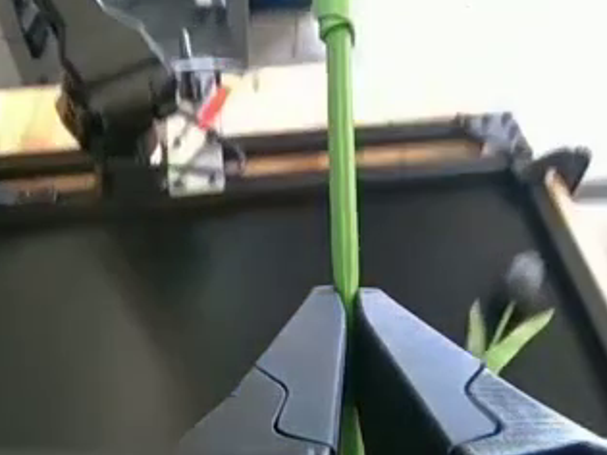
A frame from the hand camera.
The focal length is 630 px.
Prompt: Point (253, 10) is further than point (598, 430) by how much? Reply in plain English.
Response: From the camera, point (253, 10) is more distant than point (598, 430) by 170.6 centimetres.

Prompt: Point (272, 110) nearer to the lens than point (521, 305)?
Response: no

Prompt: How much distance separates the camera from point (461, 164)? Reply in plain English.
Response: Along the camera's viewing axis, point (461, 164) is 59.5 centimetres out.

